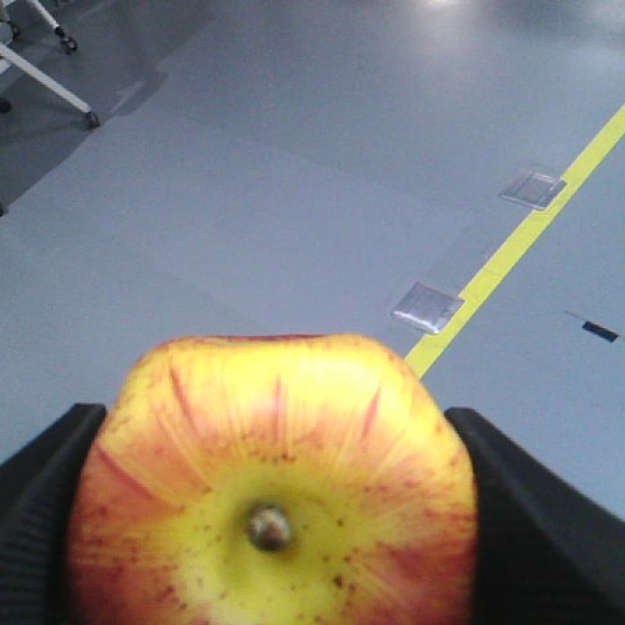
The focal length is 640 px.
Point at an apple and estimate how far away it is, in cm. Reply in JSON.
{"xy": [274, 481], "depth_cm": 9.9}
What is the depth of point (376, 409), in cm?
10.2
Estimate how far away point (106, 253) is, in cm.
188.2
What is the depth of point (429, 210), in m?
1.68
